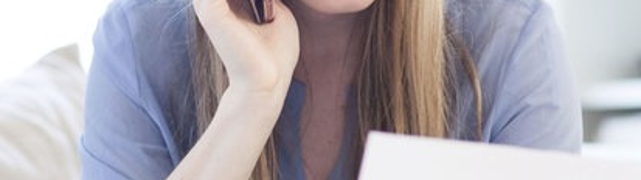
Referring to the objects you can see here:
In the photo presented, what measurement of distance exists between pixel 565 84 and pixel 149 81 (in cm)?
32

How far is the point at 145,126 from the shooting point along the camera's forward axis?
57.6 inches

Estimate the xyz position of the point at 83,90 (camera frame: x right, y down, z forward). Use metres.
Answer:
(-0.24, 0.00, 1.98)

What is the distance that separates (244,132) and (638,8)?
2.84m

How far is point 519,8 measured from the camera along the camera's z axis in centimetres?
150

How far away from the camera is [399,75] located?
147cm

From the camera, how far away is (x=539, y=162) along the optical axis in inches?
37.6

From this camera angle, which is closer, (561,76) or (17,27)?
(561,76)

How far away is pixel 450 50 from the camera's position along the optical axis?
1.49m

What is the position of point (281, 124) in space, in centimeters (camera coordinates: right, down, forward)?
(-3, 3, 151)

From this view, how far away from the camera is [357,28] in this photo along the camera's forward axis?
151 cm

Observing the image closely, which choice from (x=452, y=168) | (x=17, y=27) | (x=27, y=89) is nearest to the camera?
(x=452, y=168)

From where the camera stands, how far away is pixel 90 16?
3133mm

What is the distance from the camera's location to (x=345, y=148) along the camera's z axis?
4.95 feet

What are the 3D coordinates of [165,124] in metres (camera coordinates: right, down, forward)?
(-0.12, 0.03, 1.47)

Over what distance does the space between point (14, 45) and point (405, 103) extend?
1.68 metres

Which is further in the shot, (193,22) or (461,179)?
(193,22)

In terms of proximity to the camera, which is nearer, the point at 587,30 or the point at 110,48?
the point at 110,48

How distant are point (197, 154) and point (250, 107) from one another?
0.05m

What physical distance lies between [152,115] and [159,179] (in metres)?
0.05

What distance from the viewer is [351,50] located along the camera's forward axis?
4.99 ft

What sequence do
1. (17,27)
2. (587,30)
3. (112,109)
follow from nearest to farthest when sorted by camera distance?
(112,109)
(17,27)
(587,30)

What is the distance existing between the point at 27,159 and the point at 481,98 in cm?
50
